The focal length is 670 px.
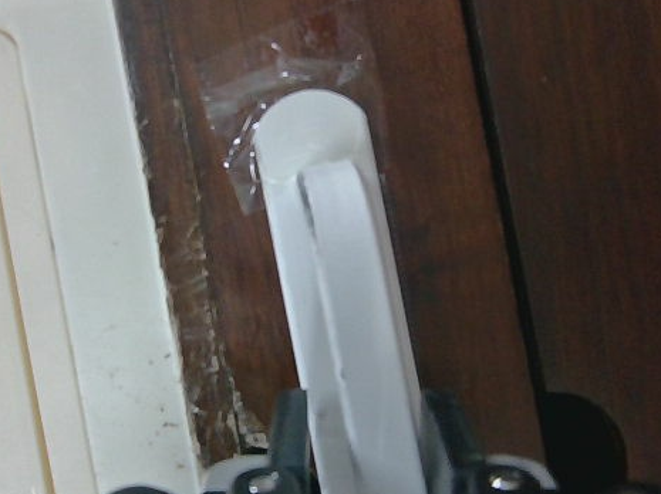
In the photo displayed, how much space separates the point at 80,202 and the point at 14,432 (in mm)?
59

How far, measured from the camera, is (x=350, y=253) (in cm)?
13.4

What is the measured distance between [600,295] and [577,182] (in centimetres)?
2.9

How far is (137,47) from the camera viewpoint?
0.528ft

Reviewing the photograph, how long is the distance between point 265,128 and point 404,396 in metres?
0.07

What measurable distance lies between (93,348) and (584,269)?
4.92 inches

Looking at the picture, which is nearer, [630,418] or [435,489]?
[435,489]

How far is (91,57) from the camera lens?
165mm

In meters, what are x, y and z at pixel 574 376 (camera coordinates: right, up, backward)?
(0.062, -0.033, -0.169)

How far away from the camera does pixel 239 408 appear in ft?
0.53

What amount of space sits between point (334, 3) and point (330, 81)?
0.02m

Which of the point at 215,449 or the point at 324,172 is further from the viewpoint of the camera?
the point at 215,449

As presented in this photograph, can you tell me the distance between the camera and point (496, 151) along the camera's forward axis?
16.9 centimetres

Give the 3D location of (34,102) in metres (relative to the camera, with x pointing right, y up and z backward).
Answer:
(-0.073, 0.036, -0.164)

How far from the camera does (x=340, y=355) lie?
137mm

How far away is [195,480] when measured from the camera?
16.5 centimetres

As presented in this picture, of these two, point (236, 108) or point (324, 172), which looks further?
point (236, 108)

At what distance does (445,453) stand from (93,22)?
131 mm

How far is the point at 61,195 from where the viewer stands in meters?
0.16

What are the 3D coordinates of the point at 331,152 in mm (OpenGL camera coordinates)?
(0, 22, -154)

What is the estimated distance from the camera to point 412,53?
0.17 m
